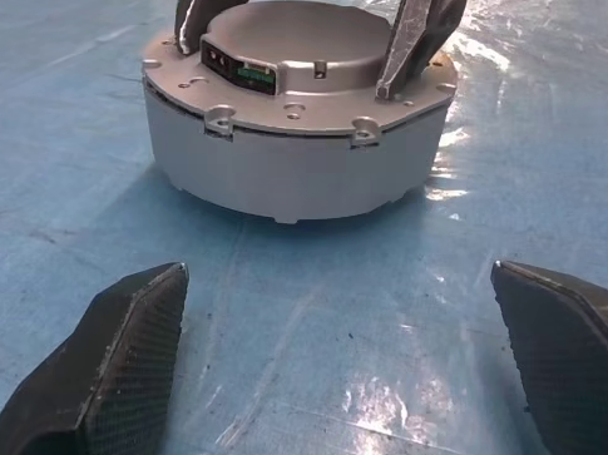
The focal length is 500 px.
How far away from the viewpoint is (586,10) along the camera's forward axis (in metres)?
0.348

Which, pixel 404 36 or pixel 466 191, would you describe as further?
pixel 466 191

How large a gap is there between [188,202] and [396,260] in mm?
67

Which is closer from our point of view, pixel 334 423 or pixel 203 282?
pixel 334 423

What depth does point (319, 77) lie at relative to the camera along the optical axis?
12.8cm

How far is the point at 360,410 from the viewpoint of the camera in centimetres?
10.0

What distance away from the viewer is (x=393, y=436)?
95 millimetres

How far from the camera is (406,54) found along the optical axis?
127mm

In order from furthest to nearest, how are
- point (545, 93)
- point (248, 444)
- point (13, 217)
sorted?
1. point (545, 93)
2. point (13, 217)
3. point (248, 444)

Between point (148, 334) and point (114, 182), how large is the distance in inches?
3.83

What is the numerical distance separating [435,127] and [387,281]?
0.147 ft

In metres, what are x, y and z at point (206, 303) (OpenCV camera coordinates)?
(-0.024, 0.019, 0.121)

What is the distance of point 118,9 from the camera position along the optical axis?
1.098ft

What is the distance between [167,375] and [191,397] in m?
0.012

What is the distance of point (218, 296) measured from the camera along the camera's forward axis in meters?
0.123

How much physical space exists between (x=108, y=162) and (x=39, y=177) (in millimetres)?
23

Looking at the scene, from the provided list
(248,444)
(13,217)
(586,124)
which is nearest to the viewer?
(248,444)

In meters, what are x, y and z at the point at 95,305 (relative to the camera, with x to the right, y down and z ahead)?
(-0.034, 0.013, 0.079)

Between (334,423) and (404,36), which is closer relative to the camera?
(334,423)

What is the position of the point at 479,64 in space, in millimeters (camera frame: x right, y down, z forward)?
(91, -85, 260)

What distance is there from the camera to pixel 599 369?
0.230 feet

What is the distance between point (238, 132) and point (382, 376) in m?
0.065

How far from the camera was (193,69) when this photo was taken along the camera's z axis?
0.138 m
